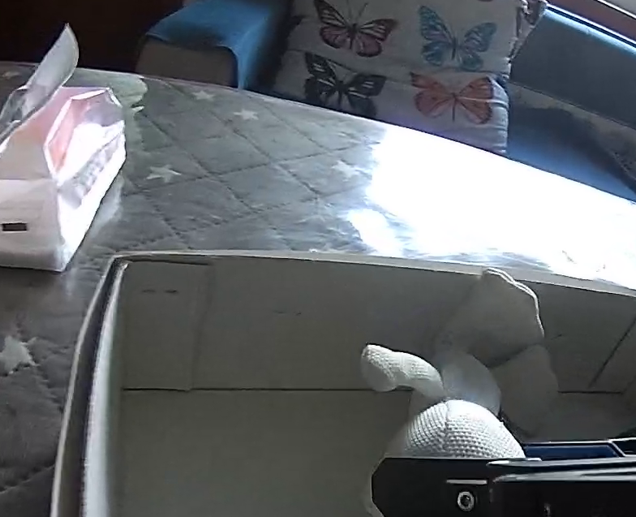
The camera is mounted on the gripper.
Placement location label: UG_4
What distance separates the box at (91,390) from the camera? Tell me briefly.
The depth of the box at (91,390) is 6.0 in.
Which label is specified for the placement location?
The specified placement location label is UG_4.
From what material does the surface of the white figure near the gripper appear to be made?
Knitted or crocheted yarn
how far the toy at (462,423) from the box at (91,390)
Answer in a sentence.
The vector from the toy at (462,423) to the box at (91,390) has a length of 4.2 in.
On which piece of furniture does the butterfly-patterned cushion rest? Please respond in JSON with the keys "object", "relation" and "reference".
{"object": "butterfly-patterned cushion", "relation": "on", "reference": "blue sofa"}
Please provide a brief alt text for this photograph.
Robot gripper above an open box
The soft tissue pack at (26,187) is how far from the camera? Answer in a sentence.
From where the picture was taken, the soft tissue pack at (26,187) is about 10.5 in away.
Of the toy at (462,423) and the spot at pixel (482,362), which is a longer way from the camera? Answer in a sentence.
Of the two, the toy at (462,423) and the spot at pixel (482,362), the farther is the spot at pixel (482,362).
